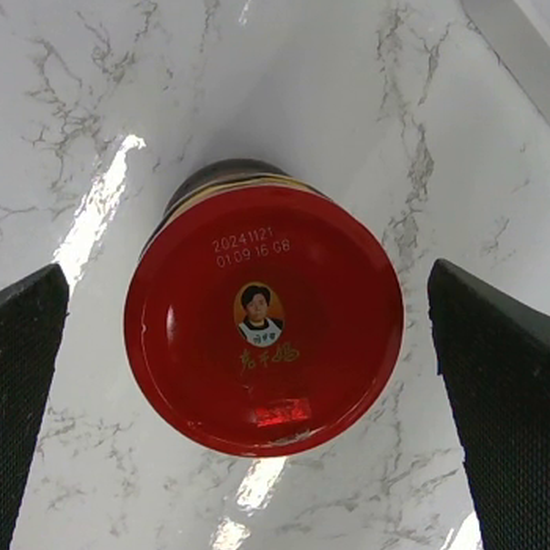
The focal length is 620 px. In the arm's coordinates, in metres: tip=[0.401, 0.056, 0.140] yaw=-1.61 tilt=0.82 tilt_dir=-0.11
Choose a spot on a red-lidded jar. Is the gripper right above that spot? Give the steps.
Red-lidded jar: pixel (263, 321)
Spot straight below the gripper: (243, 277)
Gap right in the picture ≈ 0.003 m
Gap up in the picture ≈ -0.008 m
Picture right, in the arm's axes = (cos(yaw), sin(yaw)) = (cos(-1.61), sin(-1.61)) = (-0.039, -0.999)
Picture up, in the arm's axes = (-sin(yaw), cos(yaw)) = (0.999, -0.039)
Move = gap right × picture right + gap up × picture up = 0.003 × (-0.039, -0.999) + (-0.008) × (0.999, -0.039) = (-0.008, -0.003) m
Goal = tip + move = (0.401, 0.056) + (-0.008, -0.003) = (0.393, 0.053) m
Length of the move = √((-0.008)² + (-0.003)²) = 0.009 m
Lined up (within 0.02 m)? 0.009 < 0.02, so yes
